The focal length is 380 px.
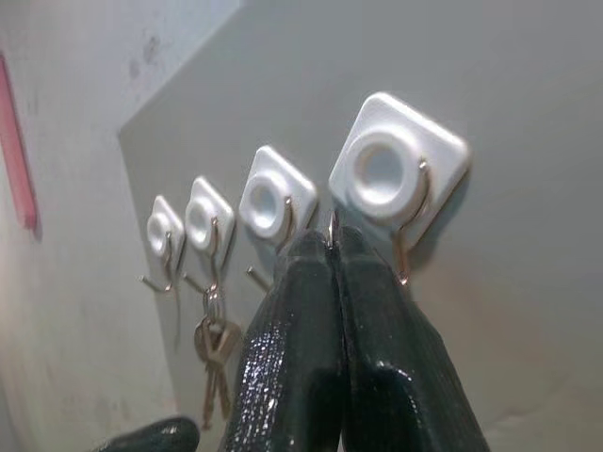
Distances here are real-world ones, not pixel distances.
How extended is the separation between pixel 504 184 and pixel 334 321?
0.065 m

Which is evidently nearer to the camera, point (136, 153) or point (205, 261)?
point (205, 261)

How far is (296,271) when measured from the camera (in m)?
0.074

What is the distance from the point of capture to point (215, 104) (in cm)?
19.4

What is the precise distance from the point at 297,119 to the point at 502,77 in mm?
77

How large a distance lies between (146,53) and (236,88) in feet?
0.364

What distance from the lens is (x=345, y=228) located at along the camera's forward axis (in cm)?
10.7

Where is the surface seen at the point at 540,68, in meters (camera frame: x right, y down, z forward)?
(0.057, -0.037, 0.090)

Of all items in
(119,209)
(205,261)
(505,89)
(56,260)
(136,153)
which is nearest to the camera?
(505,89)

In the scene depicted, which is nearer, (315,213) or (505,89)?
(505,89)

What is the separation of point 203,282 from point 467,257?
0.526ft

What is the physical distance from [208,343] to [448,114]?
0.590 feet

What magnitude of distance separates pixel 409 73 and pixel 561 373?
0.092 m

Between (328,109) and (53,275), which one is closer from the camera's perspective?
(328,109)

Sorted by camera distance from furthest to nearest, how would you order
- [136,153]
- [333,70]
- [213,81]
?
[136,153]
[213,81]
[333,70]

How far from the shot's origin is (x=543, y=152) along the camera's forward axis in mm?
92

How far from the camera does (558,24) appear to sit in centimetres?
8.6

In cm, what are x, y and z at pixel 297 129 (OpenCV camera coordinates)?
(-0.2, -3.8, 15.2)

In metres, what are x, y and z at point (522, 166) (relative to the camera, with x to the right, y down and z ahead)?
(0.057, -0.015, 0.096)

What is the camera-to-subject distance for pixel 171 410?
30.1 centimetres

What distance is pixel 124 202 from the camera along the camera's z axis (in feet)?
1.028

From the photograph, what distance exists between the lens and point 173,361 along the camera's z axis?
0.918 ft

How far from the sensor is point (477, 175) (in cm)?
10.4
